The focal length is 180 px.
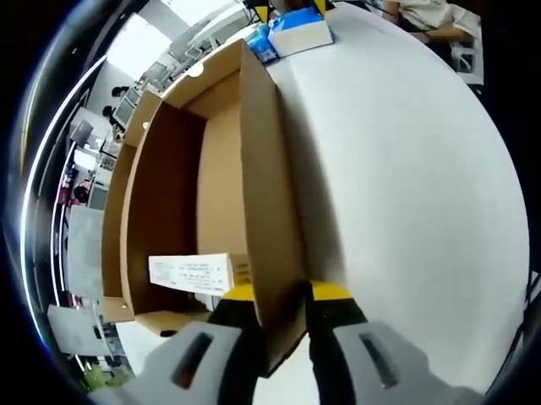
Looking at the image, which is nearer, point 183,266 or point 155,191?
point 183,266

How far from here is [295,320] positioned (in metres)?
0.093

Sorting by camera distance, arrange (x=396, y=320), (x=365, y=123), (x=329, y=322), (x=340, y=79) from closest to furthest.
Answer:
(x=329, y=322)
(x=396, y=320)
(x=365, y=123)
(x=340, y=79)

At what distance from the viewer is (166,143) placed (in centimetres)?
19.5

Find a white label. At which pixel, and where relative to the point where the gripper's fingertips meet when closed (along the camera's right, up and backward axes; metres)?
[190,272], offset (-0.064, 0.001, 0.013)

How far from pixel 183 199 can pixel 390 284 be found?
0.243 meters

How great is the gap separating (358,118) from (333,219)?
0.352ft

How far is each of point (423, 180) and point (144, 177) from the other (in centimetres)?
28.6

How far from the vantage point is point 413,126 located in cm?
12.8

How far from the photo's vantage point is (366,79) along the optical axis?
0.525 feet

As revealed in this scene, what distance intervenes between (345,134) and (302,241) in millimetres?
110

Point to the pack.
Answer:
(300, 29)

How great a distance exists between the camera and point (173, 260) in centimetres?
12.1

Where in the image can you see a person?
[423,13]

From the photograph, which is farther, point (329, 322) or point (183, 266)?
point (183, 266)

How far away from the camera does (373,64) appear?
0.526 ft

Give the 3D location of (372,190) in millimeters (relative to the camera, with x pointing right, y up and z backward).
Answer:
(76, 12, -136)

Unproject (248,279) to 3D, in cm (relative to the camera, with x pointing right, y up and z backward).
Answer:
(-2.2, -4.9, -10.7)

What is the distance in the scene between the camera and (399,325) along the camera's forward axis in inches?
3.85

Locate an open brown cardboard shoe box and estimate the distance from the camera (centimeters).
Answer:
[224,169], 20.6 centimeters

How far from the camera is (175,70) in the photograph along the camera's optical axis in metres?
1.408
